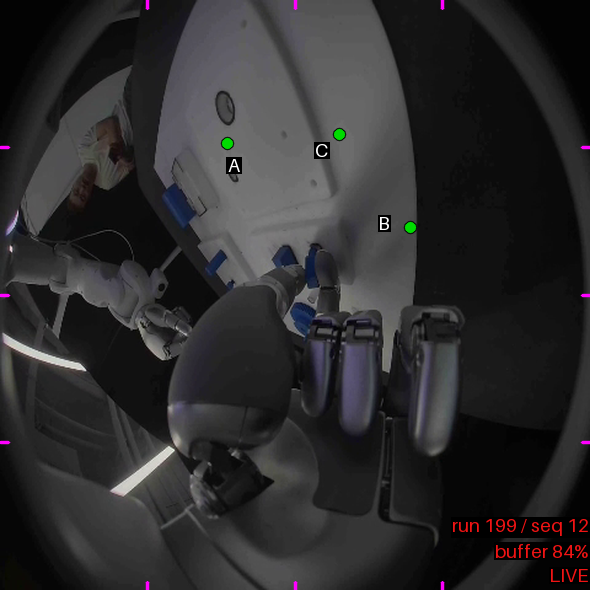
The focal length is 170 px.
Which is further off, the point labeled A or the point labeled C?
The point labeled A

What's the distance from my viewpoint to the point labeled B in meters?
About 0.088 metres

